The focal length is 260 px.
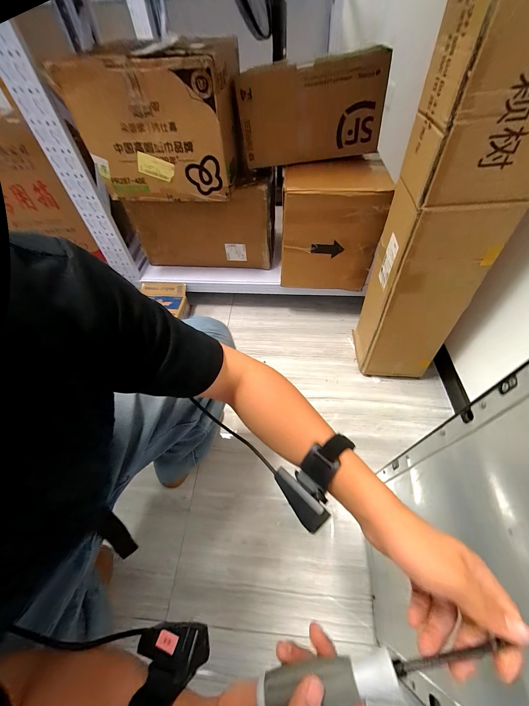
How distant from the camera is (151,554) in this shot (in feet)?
2.046

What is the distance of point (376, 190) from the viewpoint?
695 mm

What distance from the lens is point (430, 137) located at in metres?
0.483

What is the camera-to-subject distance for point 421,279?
1.983 feet

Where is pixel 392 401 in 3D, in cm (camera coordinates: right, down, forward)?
(41.9, 16.0, 84.3)

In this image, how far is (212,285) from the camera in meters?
1.048

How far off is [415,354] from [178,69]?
37.24 inches

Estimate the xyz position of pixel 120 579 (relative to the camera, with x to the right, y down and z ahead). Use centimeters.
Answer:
(-33.0, 52.0, 59.3)

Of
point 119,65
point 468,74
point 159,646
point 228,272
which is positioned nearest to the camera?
point 159,646

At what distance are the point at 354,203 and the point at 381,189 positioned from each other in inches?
2.81

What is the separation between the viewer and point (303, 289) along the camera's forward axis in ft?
3.255

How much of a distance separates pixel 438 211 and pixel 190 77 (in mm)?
621

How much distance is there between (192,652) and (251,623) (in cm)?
40.8

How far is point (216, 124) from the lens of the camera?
0.656m

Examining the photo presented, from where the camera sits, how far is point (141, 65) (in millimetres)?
593

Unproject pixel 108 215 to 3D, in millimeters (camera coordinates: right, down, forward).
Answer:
(-522, -459, 864)

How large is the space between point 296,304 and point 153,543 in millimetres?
931

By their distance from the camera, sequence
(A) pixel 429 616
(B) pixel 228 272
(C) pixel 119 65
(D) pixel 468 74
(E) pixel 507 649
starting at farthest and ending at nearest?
(B) pixel 228 272
(C) pixel 119 65
(D) pixel 468 74
(A) pixel 429 616
(E) pixel 507 649

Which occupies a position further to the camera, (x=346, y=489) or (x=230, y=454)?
(x=230, y=454)

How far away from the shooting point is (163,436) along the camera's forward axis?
47.3 centimetres

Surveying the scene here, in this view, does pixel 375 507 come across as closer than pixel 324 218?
Yes

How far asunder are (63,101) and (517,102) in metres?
0.947
